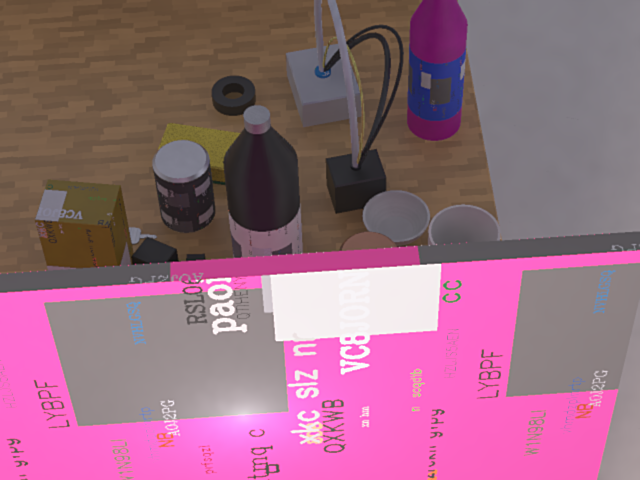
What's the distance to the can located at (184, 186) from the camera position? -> ~1.92 m
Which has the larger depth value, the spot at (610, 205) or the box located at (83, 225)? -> the spot at (610, 205)
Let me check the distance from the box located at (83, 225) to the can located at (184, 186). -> ~0.17 m
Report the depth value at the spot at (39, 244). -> ~1.99 m
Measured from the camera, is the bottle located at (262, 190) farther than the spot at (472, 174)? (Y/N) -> N
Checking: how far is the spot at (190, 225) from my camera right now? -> ~1.98 m
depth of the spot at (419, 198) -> ~1.99 m
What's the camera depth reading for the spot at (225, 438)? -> ~1.40 m
